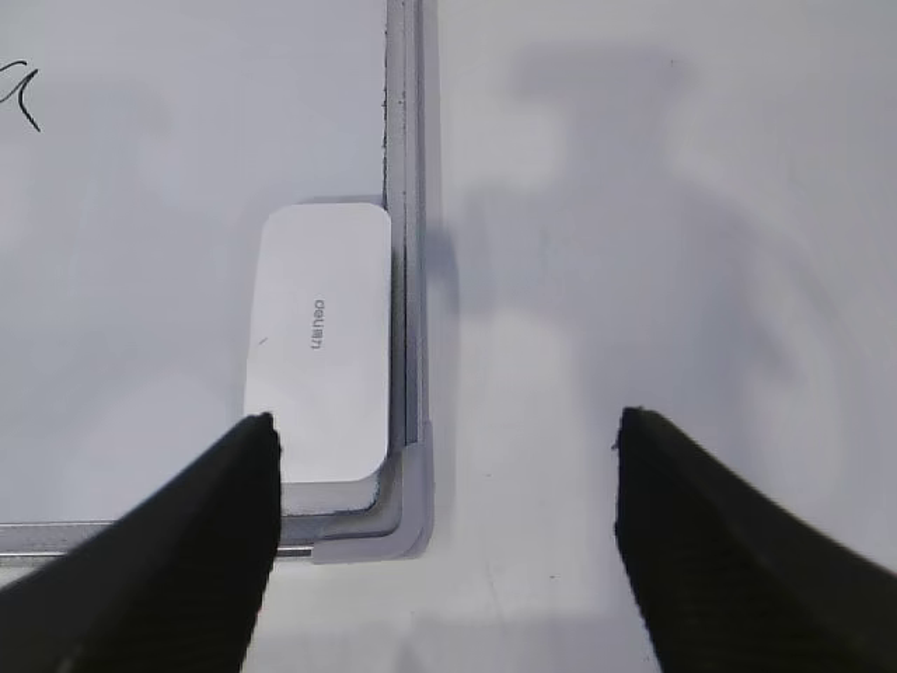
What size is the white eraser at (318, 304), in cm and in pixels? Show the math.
Actual size ≈ 13.1 cm
Opposite edges: (315, 483), (320, 205)
Size in the image = sqrt((320 - 315)^2 + (483 - 205)^2) = 278 px
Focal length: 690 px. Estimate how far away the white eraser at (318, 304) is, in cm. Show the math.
Distance from the camera = focal length * actual size / size in the image = 690 * 13.1 / 278 = 32.5 cm
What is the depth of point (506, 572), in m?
0.304
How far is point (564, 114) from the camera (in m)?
0.391
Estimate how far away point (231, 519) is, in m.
0.097
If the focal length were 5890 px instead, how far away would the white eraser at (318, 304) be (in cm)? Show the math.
Distance from the camera = focal length * actual size / size in the image = 5890 * 13.1 / 278 = 277.6 cm
